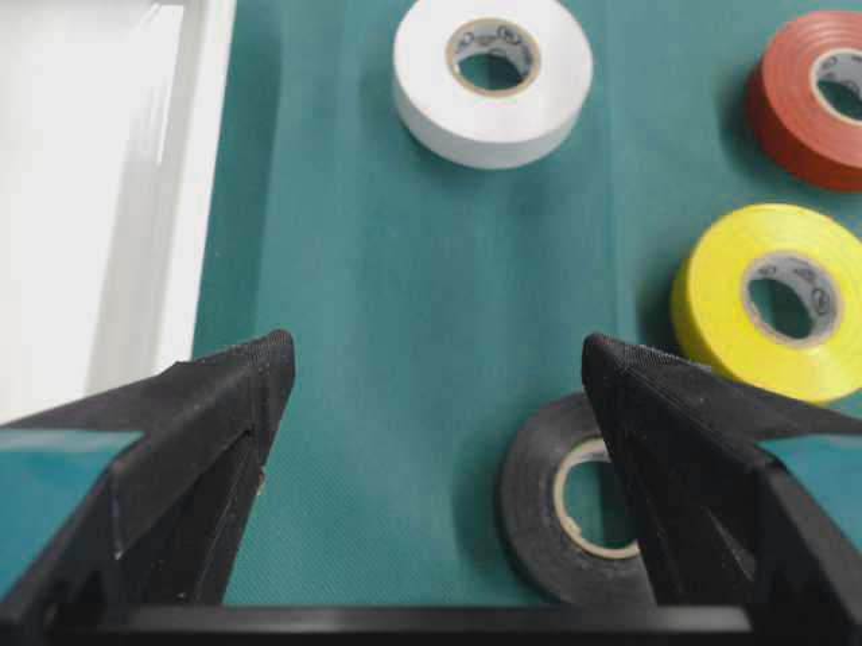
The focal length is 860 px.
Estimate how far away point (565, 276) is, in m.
0.312
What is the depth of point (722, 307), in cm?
29.2
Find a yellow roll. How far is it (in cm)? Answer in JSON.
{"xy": [791, 245], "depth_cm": 30.2}
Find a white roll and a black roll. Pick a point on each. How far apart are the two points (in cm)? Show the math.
White roll: at (480, 128), depth ≈ 31.1 cm
Black roll: at (579, 578), depth ≈ 25.6 cm
Difference across the image ≈ 14.9 cm
Depth difference = 31.1 - 25.6 = 5.5 cm
Total distance = sqrt(difference across the image^2 + depth difference^2) = sqrt(14.9^2 + 5.5^2) = 15.9 cm
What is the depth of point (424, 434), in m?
0.287
